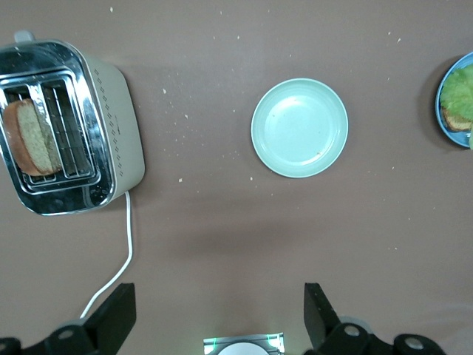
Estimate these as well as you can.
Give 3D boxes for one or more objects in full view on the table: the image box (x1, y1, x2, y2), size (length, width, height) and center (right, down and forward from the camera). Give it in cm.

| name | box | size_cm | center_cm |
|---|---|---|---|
| blue plate | [251, 78, 348, 178] | [19.3, 19.2, 1.8] | [12.9, -9.9, 58.9] |

